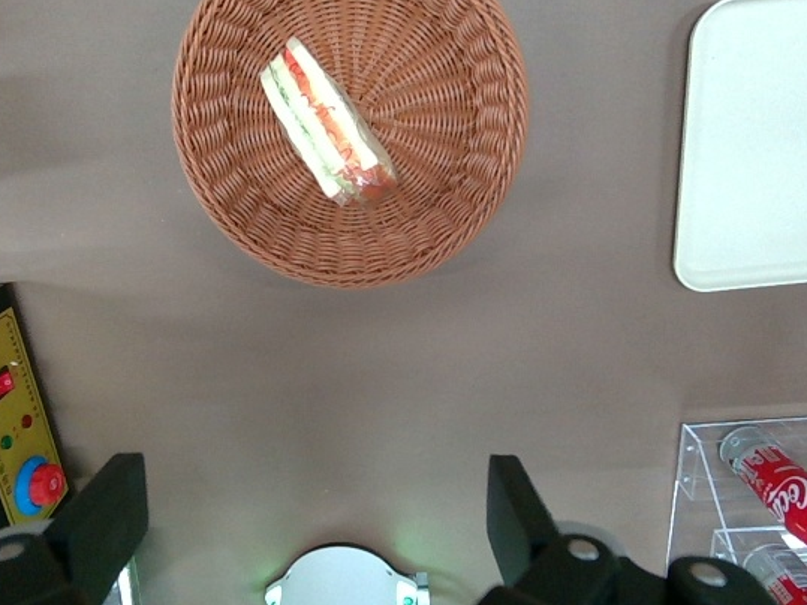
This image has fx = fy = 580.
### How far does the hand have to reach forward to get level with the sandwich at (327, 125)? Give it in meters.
Approximately 0.296 meters.

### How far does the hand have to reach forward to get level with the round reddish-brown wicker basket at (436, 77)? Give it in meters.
Approximately 0.370 meters.

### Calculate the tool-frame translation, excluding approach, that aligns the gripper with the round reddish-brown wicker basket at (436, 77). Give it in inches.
Move 3.0 inches right and 6.6 inches up.

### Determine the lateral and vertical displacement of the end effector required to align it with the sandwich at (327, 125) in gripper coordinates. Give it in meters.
Move the gripper 0.014 meters left and 0.119 meters up.

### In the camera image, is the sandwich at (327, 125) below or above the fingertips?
The sandwich at (327, 125) appears above the fingertips in the camera image.

